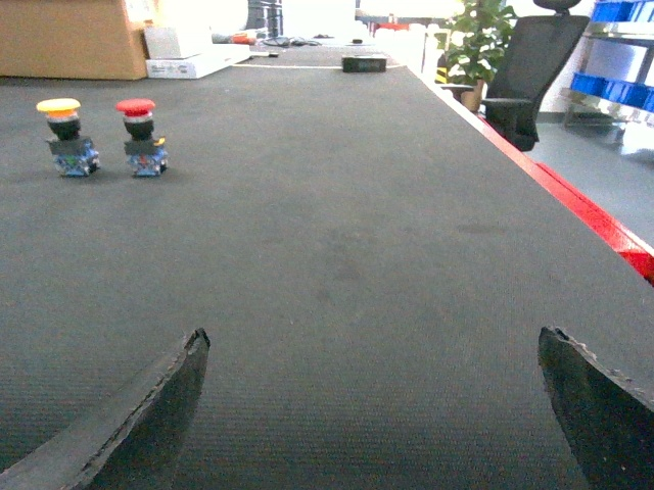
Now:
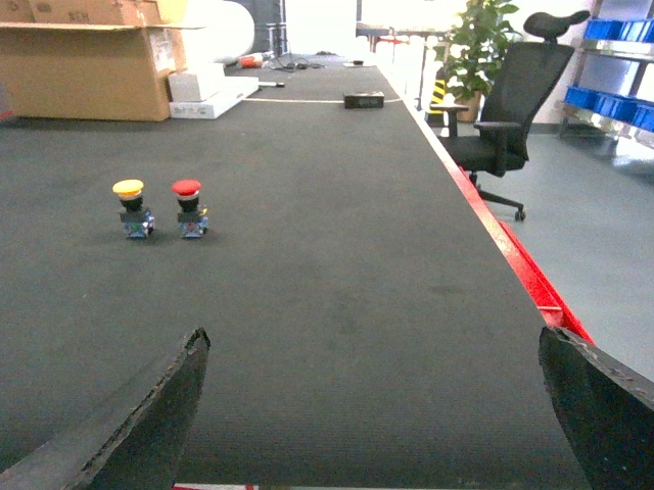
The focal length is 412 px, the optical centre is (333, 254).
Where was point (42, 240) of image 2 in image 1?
out of view
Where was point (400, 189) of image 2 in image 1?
[409, 135]
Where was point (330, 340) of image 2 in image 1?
[321, 288]
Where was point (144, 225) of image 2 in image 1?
[83, 159]
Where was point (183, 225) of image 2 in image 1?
[133, 158]
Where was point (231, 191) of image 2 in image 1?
[205, 135]
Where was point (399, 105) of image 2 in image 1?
[402, 70]
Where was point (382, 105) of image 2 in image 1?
[384, 70]
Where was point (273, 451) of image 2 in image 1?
[221, 453]
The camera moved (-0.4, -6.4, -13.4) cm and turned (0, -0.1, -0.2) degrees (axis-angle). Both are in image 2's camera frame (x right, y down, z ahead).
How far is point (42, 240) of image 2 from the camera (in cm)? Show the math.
Match in image 1: out of view, so can't triangulate
Depth by eye ~ 58.1 cm
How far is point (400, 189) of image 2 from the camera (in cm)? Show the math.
Match in image 1: (409, 135)
Lens distortion: small
With the camera's turn undone = (409, 135) rotated by (0, 0.1, 0.2) degrees = (410, 135)
Shift in y = 135 - 189 = -54 px
Pixels from centre = 135 - 254 = -119 px
Depth = (focal length * move down - pixels from centre * move ahead) / shift = (412 * (-6.4) - (-119) * (-13.4)) / (-54) = (-2636.8 - 1594.6) / (-54) = -4231.4 / (-54) = 78.4 cm
